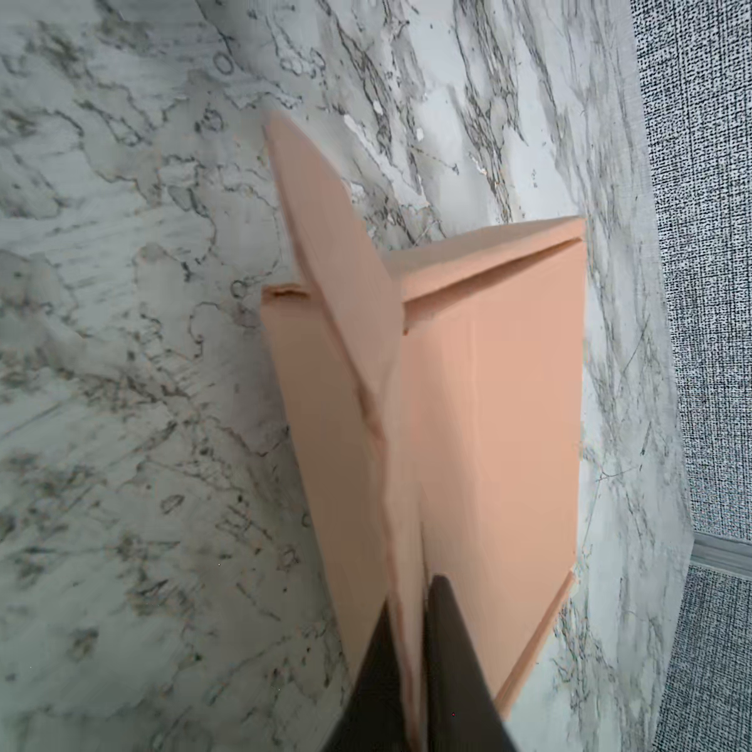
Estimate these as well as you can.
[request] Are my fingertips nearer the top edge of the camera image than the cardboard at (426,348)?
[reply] No
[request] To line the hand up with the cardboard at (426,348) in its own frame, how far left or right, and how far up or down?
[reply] 0.1 cm left, then 5.0 cm up
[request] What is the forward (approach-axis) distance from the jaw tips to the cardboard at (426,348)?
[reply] 2.0 cm
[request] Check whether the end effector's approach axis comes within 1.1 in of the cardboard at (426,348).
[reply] No
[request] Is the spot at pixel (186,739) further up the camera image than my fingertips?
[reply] No
